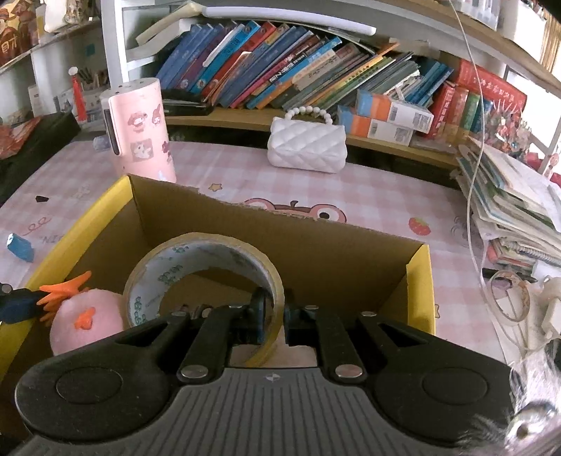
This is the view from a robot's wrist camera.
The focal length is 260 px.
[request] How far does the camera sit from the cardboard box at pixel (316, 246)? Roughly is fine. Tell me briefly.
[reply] Looks like 18 cm.
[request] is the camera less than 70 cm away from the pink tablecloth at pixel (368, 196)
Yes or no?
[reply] Yes.
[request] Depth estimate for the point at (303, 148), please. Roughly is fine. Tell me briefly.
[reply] 38 cm from the camera.
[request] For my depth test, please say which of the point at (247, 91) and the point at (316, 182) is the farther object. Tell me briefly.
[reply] The point at (247, 91) is the farther one.
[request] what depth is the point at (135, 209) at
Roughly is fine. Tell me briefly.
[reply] Around 21 cm.
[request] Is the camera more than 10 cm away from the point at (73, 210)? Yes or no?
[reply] Yes.
